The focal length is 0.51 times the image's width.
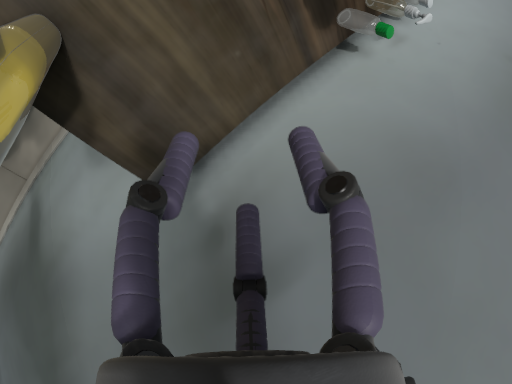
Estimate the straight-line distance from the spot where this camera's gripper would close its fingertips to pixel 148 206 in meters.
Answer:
0.060

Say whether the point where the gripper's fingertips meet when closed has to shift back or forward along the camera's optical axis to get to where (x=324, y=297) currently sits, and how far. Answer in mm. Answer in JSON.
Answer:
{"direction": "forward", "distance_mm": 118}

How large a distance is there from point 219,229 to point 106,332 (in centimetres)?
27.5

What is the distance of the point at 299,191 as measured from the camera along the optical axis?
31.0 centimetres

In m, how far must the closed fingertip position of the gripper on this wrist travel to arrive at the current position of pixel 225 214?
0.216

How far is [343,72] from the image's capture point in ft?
1.175

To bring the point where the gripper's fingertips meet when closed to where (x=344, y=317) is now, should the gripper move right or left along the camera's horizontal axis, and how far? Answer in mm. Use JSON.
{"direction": "right", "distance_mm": 27}

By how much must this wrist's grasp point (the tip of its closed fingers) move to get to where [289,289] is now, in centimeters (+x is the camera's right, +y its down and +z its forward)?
(4.1, 11.1, 13.7)

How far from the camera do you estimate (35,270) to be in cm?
53.4

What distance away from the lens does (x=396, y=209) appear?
25.2cm

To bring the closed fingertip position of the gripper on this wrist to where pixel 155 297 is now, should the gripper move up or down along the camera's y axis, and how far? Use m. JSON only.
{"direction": "down", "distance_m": 0.035}

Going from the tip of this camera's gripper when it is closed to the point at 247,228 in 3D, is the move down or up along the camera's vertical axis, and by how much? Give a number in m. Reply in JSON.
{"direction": "down", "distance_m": 0.026}

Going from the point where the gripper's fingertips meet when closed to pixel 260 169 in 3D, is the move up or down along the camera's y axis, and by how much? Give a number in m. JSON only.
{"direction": "up", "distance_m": 0.024}

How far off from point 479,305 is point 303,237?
209 mm

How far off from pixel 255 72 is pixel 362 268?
0.324 m

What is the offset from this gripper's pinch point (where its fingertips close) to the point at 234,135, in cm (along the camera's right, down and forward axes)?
(-2.7, -8.0, 26.3)

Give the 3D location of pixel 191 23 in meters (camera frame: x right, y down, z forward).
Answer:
(-0.070, -0.184, 0.239)

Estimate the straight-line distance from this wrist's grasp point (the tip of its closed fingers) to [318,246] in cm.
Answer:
17.4

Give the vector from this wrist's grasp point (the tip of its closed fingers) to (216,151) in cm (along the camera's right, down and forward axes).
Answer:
(-5.5, -5.6, 26.5)

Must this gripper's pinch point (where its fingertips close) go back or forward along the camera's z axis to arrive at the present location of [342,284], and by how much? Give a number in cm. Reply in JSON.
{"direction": "back", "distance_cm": 6.8}
